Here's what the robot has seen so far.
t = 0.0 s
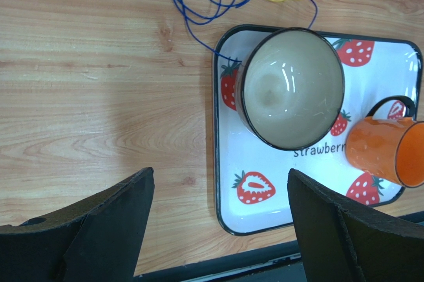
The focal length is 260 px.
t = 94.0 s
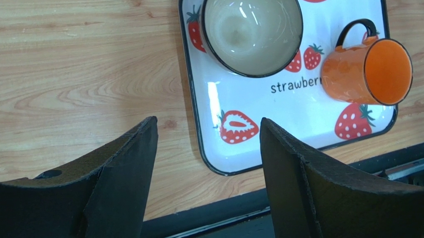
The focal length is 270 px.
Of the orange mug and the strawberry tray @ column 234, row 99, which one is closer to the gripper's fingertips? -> The strawberry tray
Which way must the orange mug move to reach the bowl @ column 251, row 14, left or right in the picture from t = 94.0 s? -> Left
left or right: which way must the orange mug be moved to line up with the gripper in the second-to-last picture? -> Left
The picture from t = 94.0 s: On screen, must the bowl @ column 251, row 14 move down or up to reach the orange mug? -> Down
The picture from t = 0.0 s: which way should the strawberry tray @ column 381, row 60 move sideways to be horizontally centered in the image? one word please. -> Left
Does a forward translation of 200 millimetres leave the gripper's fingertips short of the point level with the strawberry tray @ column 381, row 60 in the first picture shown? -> Yes
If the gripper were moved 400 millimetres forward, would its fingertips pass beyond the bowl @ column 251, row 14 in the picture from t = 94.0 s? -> Yes
